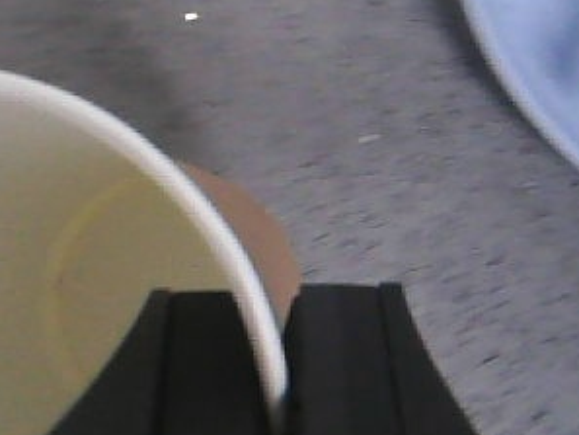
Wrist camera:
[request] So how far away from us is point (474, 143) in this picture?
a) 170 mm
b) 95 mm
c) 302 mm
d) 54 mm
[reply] c
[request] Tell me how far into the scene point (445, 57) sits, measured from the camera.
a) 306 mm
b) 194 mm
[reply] a
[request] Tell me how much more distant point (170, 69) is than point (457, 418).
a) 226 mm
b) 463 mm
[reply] a
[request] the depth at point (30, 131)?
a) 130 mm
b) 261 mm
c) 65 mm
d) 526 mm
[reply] a
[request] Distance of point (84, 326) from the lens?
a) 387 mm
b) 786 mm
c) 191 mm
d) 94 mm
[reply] c
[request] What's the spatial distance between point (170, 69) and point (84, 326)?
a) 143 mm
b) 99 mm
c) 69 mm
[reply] a
